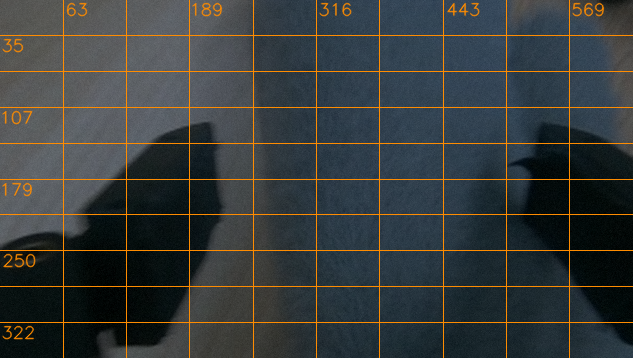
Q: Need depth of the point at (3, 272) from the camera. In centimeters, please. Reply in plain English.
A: Roughly 6.7 cm from the viewpoint.
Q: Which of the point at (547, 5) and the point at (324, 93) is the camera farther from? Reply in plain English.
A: Probably the point at (547, 5).
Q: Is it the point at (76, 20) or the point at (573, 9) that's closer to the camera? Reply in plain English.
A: the point at (76, 20)
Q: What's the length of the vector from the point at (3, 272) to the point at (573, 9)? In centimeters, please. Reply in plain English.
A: Roughly 24.5 cm.
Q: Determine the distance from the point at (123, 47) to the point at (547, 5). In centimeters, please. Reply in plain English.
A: Around 19.3 cm, point to point.
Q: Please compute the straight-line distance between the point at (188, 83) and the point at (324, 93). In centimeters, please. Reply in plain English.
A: About 7.8 cm apart.
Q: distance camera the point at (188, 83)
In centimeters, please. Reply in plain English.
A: Somewhere near 17.7 cm.
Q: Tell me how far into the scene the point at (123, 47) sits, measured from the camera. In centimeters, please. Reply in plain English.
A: It's roughly 18.0 cm from the lens.
